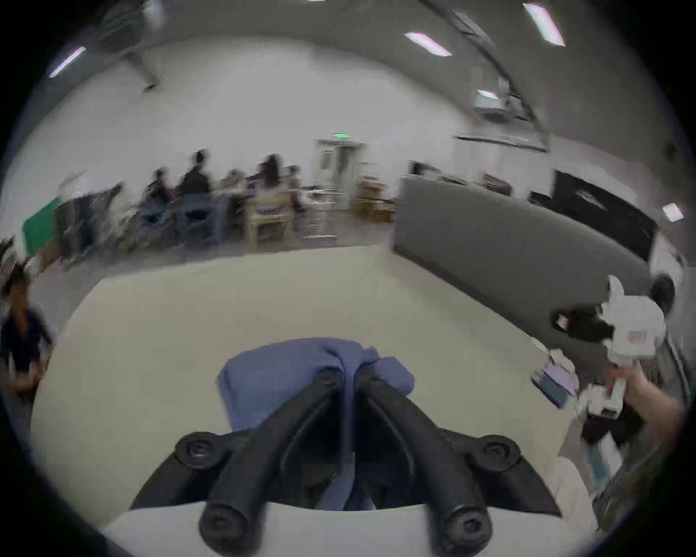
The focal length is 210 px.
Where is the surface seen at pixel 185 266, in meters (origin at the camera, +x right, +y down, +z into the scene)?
(-0.910, -0.072, 0.918)

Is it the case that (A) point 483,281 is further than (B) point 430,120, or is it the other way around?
(B) point 430,120

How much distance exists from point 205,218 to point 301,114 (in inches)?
169.93

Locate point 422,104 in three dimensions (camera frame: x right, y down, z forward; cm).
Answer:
(278.0, -649.5, 551.9)

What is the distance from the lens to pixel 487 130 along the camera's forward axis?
593.3cm

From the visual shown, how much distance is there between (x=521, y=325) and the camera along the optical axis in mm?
673

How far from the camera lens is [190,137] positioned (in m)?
3.29

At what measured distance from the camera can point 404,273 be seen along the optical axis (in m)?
1.08

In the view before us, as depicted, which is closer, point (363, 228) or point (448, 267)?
point (448, 267)

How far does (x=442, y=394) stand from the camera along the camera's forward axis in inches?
17.27

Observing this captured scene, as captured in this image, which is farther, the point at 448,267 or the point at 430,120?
the point at 430,120

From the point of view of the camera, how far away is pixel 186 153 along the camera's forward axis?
3.44 metres

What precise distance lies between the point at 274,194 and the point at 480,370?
262.6 centimetres

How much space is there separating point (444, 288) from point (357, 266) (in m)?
0.47

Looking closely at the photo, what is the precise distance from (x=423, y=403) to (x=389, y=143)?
7409 millimetres

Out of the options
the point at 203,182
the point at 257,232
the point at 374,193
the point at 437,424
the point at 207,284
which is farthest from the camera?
the point at 374,193

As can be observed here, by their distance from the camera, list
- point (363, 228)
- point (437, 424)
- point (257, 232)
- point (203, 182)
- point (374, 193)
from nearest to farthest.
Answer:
1. point (437, 424)
2. point (203, 182)
3. point (257, 232)
4. point (363, 228)
5. point (374, 193)

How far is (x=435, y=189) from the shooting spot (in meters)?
1.01

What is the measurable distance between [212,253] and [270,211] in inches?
38.39

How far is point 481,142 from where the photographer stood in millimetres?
6281

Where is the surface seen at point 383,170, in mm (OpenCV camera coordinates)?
(1202, -3688, 6274)

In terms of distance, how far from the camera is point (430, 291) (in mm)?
929

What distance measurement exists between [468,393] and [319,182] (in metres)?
6.21
